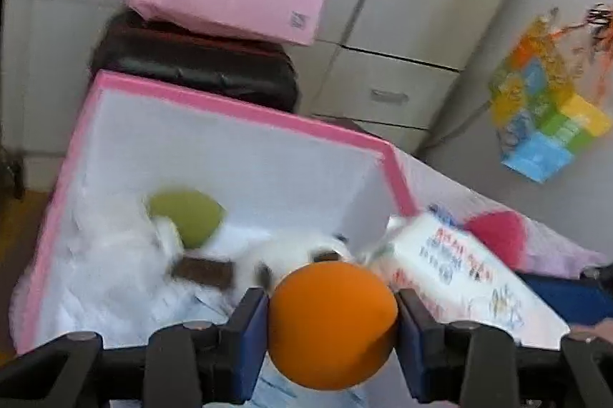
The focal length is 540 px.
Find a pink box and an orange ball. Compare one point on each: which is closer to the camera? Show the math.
Pink box: at (206, 108), depth ≈ 33.1 cm
Orange ball: at (329, 326), depth ≈ 13.1 cm
Compare the depths: 13.1 < 33.1
Closer: orange ball
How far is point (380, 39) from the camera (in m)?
1.159
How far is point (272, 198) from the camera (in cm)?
38.8
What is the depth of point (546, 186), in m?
1.001
